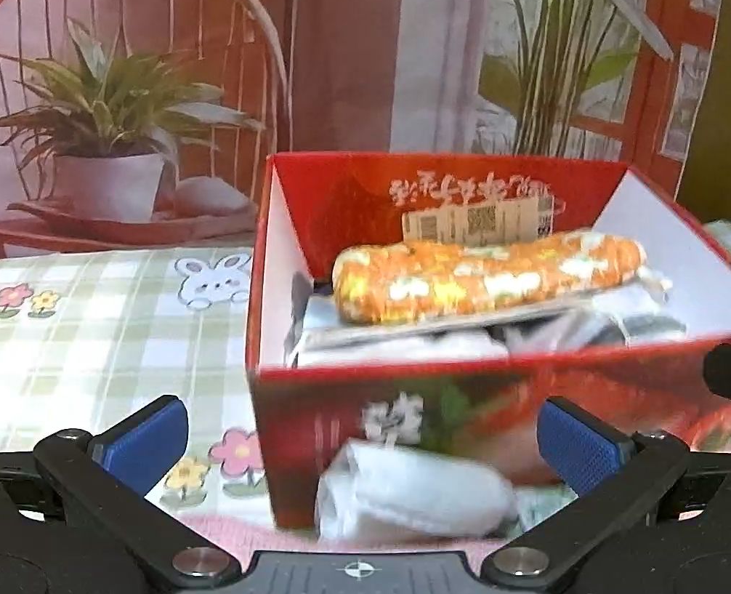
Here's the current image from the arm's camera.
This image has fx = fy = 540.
In this picture, how far from the camera is the spot at pixel (171, 350), in cm? 38.9
How far does the camera sit from the spot at pixel (561, 4), in cm? 47.4
How far is it from the spot at pixel (202, 470) over to the spot at pixel (408, 431), in cm? 14.6
What's the depth of the spot at pixel (688, 181) in this frame, in cm? 61.7
Identify the one closer to the camera: the spot at pixel (202, 470) or the spot at pixel (344, 389). spot at pixel (344, 389)
how far is it the spot at pixel (561, 4) to the spot at pixel (344, 389)
Use cm. 47.5
how far is the spot at pixel (688, 181) from the spot at pixel (426, 476) in real life
Use cm. 60.3
